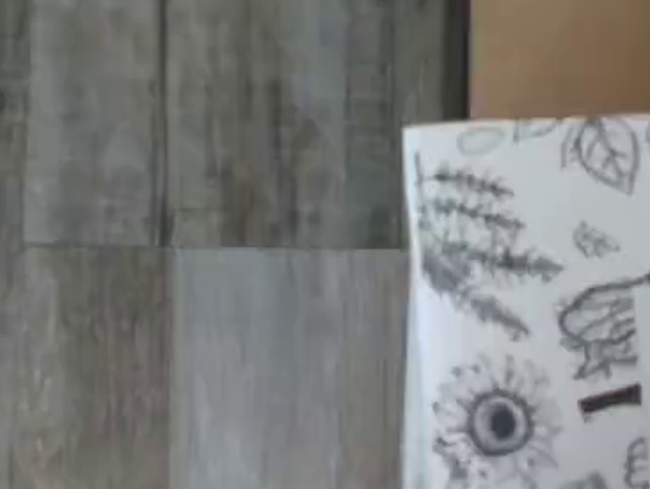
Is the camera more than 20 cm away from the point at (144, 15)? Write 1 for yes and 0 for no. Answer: 1
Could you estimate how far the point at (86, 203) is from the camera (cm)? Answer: 39.1 cm
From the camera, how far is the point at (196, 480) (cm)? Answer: 38.3 cm
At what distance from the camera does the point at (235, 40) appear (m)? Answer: 0.396 m
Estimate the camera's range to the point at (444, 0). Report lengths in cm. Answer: 39.6 cm
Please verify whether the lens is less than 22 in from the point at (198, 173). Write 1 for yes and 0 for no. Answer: 1
